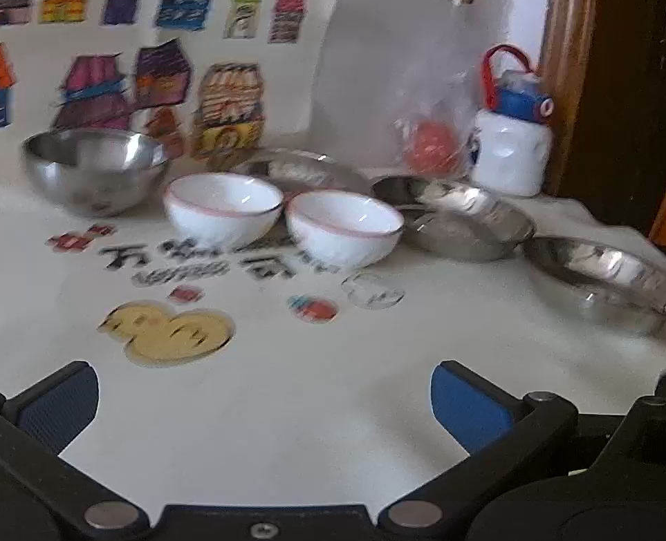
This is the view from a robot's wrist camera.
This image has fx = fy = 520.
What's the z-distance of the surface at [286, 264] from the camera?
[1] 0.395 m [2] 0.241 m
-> [1]
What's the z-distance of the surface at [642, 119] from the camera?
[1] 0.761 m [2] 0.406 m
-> [1]
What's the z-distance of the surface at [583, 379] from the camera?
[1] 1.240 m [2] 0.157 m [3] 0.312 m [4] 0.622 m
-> [3]
